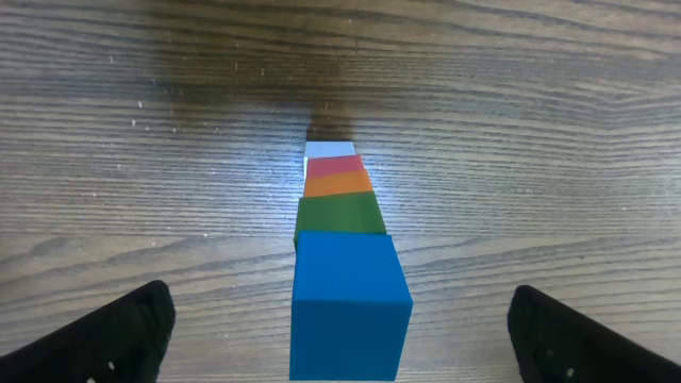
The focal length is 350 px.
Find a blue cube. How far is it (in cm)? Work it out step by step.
Pixel: (351, 310)
Endpoints: (293, 305), (411, 308)
Size in the image = √((411 − 293)² + (308 − 305)²) = 118 px
Real size ≈ 2.7 cm
Distance = focal length × real size ÷ size in the image = 350 × 2.7 ÷ 118 = 8.0 cm
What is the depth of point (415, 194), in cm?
20.7
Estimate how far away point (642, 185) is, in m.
0.213
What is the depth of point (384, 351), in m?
0.085
